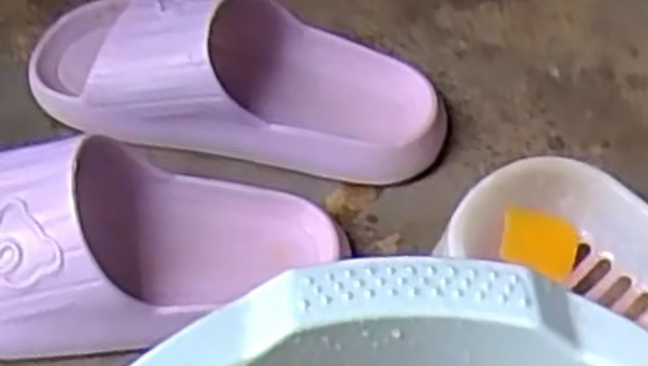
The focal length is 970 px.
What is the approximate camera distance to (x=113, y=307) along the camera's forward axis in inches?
19.27

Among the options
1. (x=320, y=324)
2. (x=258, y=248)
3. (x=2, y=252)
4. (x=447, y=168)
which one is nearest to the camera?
(x=320, y=324)

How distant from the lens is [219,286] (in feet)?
1.727

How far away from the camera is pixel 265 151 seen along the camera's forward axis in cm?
58.0

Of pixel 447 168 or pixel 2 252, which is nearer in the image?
pixel 2 252

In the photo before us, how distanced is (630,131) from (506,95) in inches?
3.20

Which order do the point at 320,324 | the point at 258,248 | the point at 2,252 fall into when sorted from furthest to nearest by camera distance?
the point at 258,248 → the point at 2,252 → the point at 320,324

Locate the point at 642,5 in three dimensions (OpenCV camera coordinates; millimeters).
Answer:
(226, -126, 694)

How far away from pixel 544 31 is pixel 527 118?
0.274 ft

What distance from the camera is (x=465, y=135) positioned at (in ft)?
2.005

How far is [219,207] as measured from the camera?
0.546 m

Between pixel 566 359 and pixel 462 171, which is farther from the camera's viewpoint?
pixel 462 171

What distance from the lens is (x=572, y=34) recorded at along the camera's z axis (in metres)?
0.669

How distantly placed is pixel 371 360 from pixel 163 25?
0.920ft

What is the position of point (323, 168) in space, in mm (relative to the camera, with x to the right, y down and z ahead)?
(0, -9, 581)

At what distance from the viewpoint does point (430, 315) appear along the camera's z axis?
357 millimetres

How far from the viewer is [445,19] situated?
673 mm

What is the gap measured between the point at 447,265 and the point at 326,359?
5.8cm

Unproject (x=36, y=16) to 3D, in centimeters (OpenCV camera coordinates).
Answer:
(-19.5, -11.3, 65.7)

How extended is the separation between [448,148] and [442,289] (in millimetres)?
249

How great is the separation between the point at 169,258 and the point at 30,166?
88mm

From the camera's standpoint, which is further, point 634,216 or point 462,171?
point 462,171

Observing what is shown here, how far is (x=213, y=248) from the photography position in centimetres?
53.4
